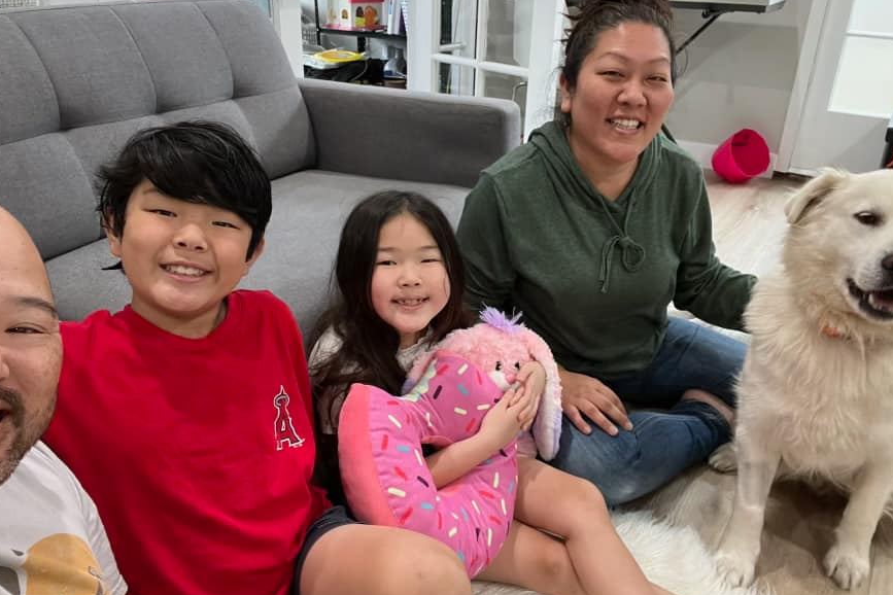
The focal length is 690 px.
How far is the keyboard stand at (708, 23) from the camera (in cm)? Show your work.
Opposite edges: (676, 50), (722, 9)
Actual span: about 31.6 cm
Span in the image = sqrt((722 - 676)^2 + (50 - 9)^2) = 62 px
Distance from the camera = focal length * actual span / span in the image = 690 * 31.6 / 62 = 351.7 cm
